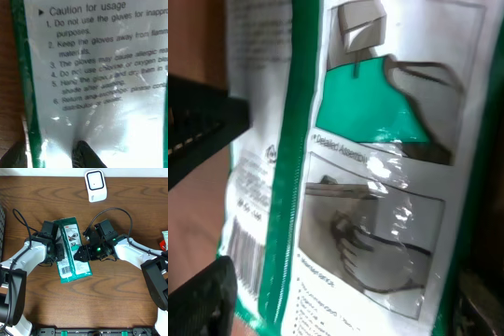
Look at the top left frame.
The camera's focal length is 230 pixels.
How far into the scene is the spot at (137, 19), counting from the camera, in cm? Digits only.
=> 8.2
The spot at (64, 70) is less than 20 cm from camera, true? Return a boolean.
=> True
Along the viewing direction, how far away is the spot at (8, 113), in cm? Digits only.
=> 8.7
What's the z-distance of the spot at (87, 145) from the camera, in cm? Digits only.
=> 9.0
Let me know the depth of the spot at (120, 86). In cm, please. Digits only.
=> 9.0
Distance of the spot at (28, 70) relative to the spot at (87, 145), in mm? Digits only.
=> 37
